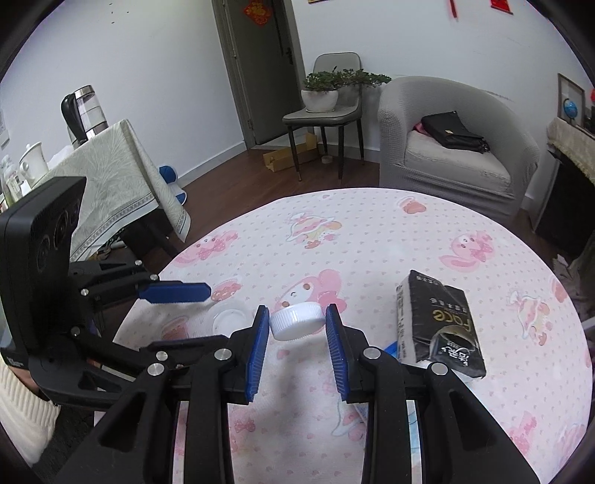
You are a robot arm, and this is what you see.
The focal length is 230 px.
Q: Which one is closer up, the surface at (256, 223) or the surface at (376, 280)?
A: The surface at (376, 280) is in front.
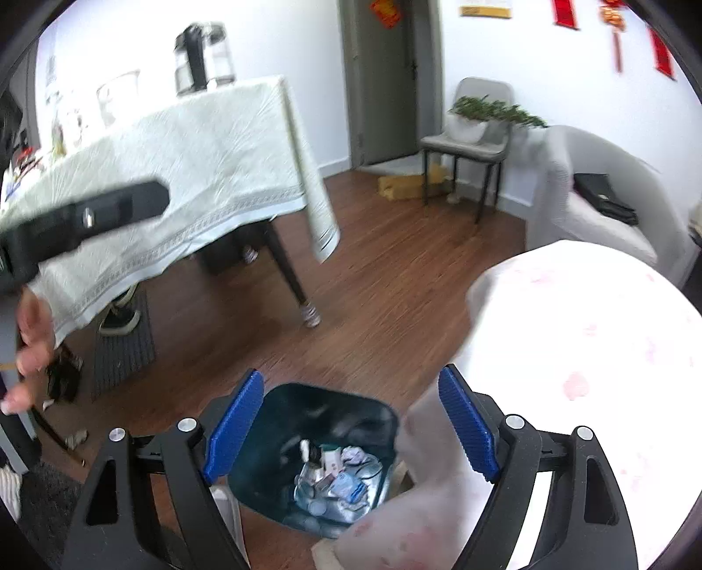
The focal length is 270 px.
Q: Which one is closer up, the surface at (406, 122) or the surface at (313, 338)?
A: The surface at (313, 338) is in front.
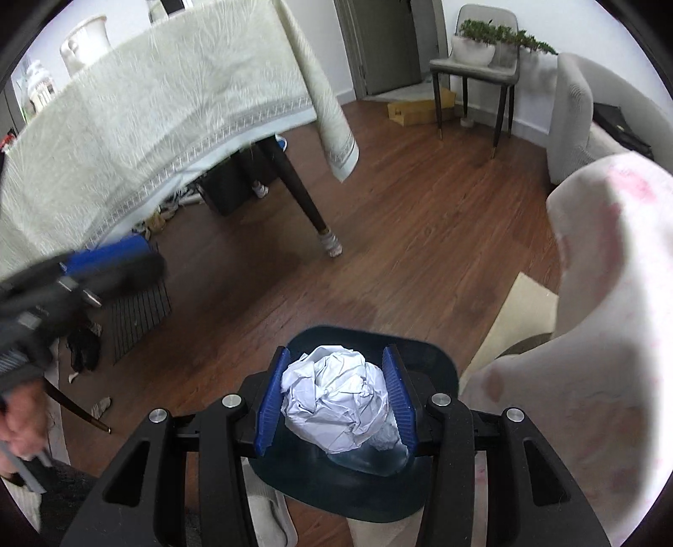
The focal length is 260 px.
Q: Which one is closer up, the surface at (185, 232) or the surface at (524, 272)?
A: The surface at (524, 272) is in front.
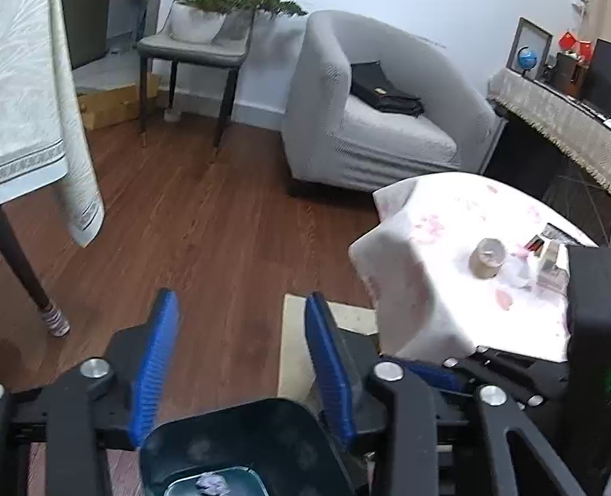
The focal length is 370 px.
Q: Which one is closer up, the surface at (271, 414) or the surface at (193, 198)?
A: The surface at (271, 414) is in front.
